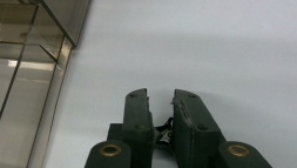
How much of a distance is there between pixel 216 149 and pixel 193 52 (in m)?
0.07

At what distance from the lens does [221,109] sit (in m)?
0.12

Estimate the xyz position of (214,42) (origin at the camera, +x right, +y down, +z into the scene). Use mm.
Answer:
(33, -20, 130)

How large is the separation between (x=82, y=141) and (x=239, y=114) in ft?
0.24

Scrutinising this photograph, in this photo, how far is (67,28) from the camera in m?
0.12

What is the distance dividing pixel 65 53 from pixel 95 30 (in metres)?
0.02

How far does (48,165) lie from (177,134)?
6.7cm

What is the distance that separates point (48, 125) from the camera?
0.405ft

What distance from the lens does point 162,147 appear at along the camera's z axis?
92mm

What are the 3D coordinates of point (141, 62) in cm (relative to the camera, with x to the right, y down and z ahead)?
(-0.4, -1.1, 13.0)

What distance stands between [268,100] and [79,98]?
89mm

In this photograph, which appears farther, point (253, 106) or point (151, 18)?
point (151, 18)

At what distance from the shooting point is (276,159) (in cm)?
10.5

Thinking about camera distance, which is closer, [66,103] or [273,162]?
[273,162]

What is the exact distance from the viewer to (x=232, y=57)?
0.411 feet

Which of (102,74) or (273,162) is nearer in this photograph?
(273,162)

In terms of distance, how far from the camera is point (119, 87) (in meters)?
0.13

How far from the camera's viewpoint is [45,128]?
0.12m

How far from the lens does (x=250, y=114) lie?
0.373 ft

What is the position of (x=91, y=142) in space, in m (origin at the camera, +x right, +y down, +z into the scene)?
(-0.026, 0.027, 0.117)

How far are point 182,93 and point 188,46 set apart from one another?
4.4cm
